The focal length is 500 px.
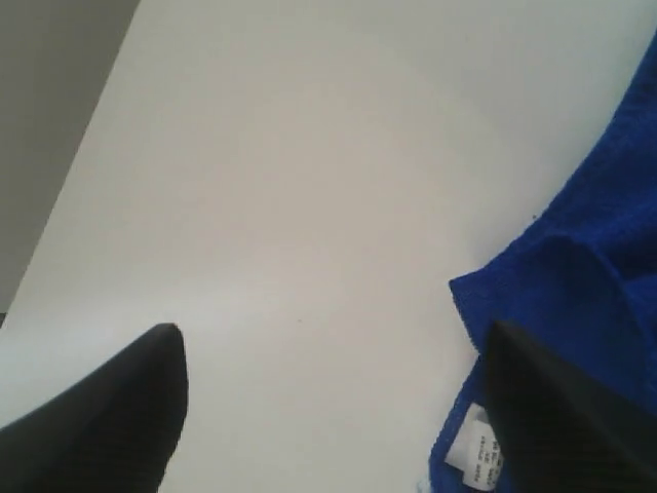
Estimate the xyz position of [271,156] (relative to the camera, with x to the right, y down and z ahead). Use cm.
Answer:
(-2.7, -3.3, 25.0)

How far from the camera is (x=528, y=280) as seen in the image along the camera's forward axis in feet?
0.596

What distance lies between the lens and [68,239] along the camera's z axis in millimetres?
338

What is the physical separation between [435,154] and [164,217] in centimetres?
16.2

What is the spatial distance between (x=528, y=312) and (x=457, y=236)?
4.0cm

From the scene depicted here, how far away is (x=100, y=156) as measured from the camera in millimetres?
318

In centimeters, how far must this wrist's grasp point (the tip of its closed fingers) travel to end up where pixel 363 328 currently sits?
10.7

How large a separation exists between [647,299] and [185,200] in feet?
0.718

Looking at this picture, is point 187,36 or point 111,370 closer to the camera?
point 111,370

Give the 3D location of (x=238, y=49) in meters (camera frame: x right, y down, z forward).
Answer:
(-0.045, -0.088, 0.258)

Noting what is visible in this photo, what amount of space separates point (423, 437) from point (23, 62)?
1.199 ft

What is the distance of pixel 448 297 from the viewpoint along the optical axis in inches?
8.07

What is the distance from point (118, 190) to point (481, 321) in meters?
0.229

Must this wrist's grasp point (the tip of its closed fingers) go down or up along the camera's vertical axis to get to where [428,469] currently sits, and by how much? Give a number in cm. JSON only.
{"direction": "down", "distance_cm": 6.9}

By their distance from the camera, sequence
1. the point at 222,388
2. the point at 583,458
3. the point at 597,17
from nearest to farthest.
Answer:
the point at 583,458
the point at 597,17
the point at 222,388

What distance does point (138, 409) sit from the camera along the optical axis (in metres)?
0.093

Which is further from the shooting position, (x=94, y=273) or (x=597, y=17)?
(x=94, y=273)

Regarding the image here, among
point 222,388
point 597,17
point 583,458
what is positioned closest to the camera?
point 583,458

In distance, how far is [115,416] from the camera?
85 mm

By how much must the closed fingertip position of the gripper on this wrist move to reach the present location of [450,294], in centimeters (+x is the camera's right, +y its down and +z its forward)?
(4.8, -0.3, 8.5)

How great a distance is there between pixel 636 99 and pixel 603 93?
11mm

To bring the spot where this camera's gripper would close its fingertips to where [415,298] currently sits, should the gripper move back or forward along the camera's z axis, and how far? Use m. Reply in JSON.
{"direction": "forward", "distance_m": 0.093}

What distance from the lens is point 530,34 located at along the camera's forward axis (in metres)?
0.187

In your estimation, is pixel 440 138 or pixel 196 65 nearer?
pixel 440 138

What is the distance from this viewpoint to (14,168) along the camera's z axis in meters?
0.374

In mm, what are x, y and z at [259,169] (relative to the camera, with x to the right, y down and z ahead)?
(-34, -27, 253)

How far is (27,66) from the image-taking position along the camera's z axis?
36.9 centimetres
